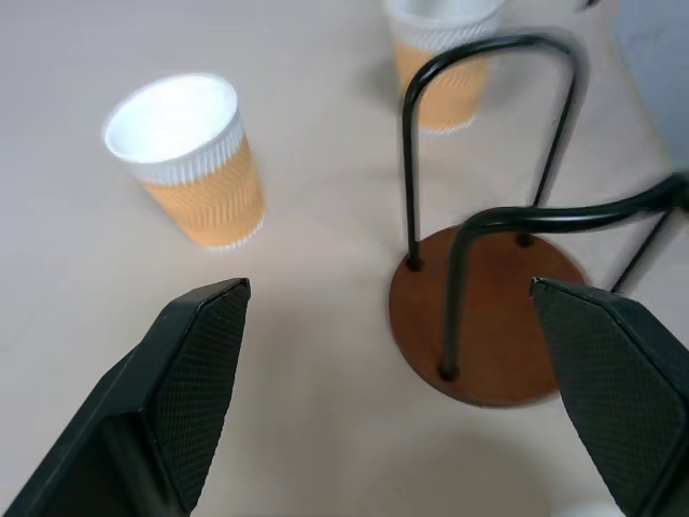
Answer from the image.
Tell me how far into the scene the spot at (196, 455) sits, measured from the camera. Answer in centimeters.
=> 7.2cm
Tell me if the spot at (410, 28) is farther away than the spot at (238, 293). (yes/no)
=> yes
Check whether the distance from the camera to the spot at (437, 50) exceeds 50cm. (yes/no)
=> no
